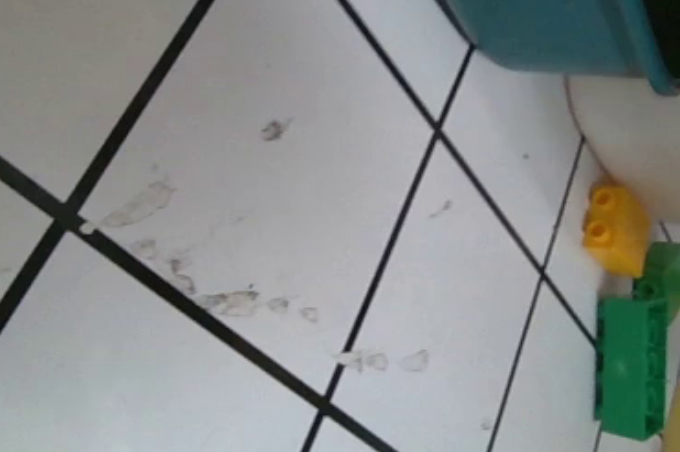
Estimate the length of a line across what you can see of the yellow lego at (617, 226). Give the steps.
Physical size ≈ 4.2 cm
Edges: (608, 272), (625, 189)
Size in pixels = sqrt((625 - 608)^2 + (272 - 189)^2) = 85 px
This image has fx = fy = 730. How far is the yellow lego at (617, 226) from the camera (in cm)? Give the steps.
Distance from the camera = focal length * physical size / size in pixels = 730 * 4.2 / 85 = 36.1 cm
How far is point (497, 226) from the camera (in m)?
0.281
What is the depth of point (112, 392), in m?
0.158
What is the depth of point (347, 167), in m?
0.216
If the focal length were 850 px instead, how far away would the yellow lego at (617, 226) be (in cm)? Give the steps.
Distance from the camera = focal length * physical size / size in pixels = 850 * 4.2 / 85 = 42.0 cm
